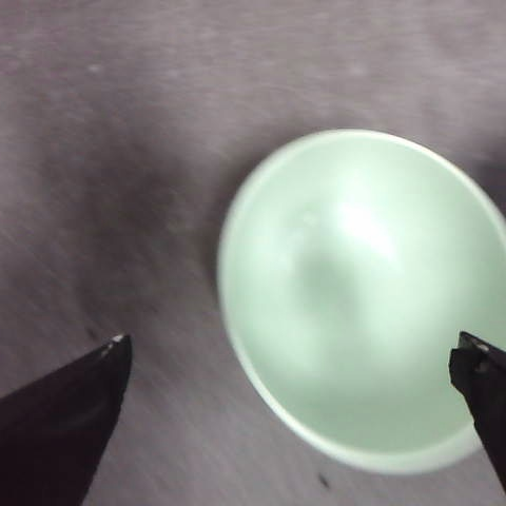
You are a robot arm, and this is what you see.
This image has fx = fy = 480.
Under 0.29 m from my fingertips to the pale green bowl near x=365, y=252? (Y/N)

Y

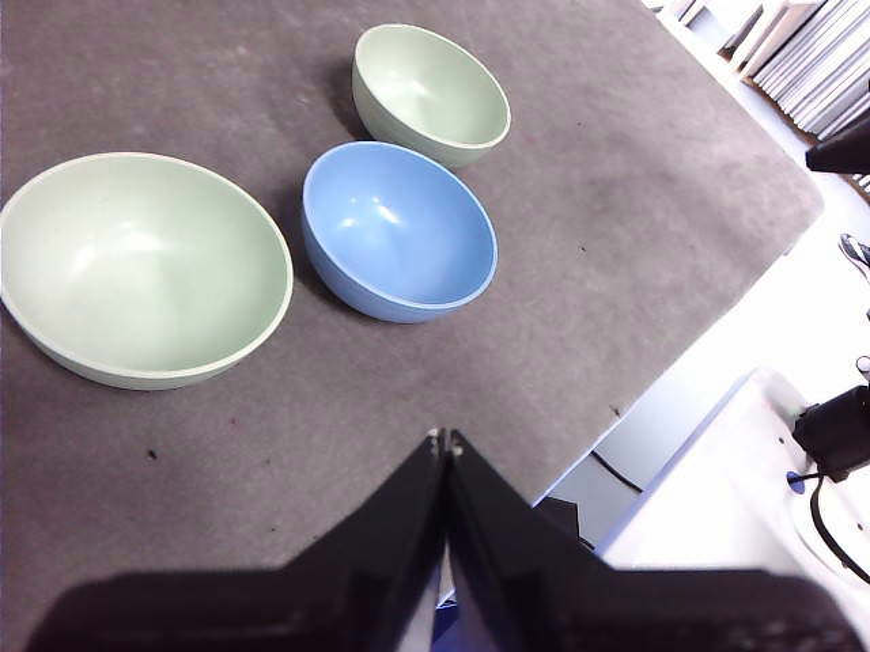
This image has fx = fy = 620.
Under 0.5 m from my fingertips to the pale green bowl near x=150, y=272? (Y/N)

Y

